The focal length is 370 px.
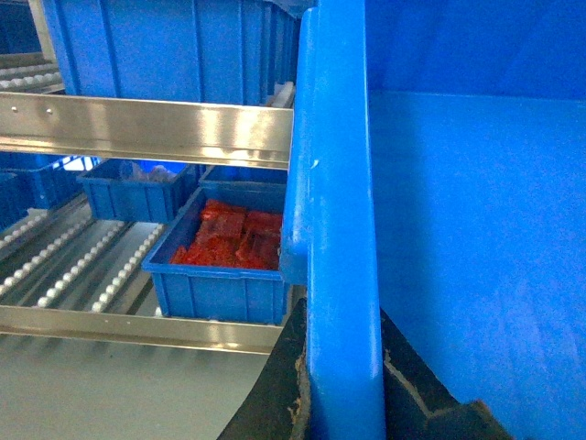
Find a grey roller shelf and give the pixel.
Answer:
[63,266]

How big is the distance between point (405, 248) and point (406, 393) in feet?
0.613

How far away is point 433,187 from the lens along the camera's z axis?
0.270 meters

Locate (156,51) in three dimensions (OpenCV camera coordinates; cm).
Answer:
(-21.6, -26.3, 54.8)

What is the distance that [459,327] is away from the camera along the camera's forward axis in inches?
9.00

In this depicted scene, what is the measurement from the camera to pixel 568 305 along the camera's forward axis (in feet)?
0.776

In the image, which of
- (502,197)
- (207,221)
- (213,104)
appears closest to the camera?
(502,197)

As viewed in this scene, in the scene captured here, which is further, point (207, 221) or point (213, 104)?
point (207, 221)

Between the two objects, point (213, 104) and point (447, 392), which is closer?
point (447, 392)

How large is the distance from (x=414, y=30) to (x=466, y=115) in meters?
0.079

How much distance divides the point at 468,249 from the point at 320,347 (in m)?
0.211

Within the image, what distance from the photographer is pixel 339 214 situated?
8.3cm

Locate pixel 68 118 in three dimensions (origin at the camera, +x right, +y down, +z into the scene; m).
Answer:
(-0.368, -0.174, 0.582)

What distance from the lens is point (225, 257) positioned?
1.007 metres

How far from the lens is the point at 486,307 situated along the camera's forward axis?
235 millimetres

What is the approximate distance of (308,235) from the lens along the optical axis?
0.084 m

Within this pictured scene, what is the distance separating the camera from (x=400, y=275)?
239 millimetres

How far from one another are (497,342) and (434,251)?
0.066m
